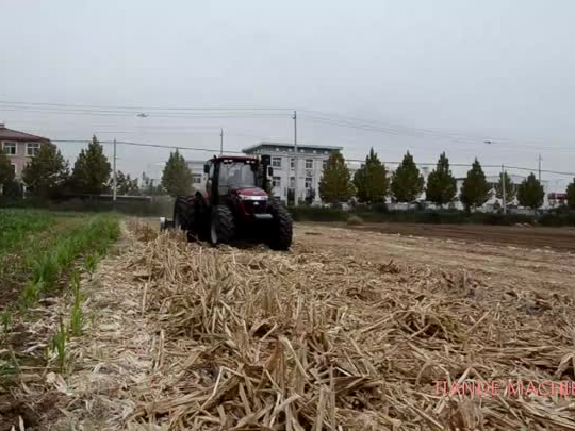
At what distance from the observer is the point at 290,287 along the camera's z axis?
5.91 meters

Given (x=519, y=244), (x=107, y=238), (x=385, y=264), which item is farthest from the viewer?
(x=519, y=244)

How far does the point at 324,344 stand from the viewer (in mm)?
3726

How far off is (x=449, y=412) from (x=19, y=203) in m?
45.3

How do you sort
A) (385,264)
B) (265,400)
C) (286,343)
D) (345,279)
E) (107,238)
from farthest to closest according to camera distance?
(107,238) > (385,264) > (345,279) > (286,343) > (265,400)

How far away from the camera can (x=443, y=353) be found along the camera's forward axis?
3.95 m

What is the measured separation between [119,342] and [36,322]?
0.79 metres

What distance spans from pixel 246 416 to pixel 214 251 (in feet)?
23.0

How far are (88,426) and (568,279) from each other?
830 cm

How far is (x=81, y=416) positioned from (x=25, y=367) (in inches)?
28.1

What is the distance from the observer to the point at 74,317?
4.02 meters

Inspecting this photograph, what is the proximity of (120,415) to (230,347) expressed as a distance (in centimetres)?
97

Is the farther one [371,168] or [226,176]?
[371,168]

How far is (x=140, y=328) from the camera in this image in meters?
4.48

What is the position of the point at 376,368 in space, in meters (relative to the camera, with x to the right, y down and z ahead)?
(0.56, 0.97, 3.46)

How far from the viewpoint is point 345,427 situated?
269 cm

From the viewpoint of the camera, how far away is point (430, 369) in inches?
139

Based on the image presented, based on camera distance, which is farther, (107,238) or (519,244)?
(519,244)

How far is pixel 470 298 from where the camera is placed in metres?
6.21

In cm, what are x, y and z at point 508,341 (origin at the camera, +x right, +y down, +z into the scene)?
(174, 99, 437)

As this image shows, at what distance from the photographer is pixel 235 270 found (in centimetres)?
689

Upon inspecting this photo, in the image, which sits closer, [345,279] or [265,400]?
[265,400]

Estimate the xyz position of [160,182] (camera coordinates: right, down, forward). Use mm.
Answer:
(-13897, -3604, 59155)
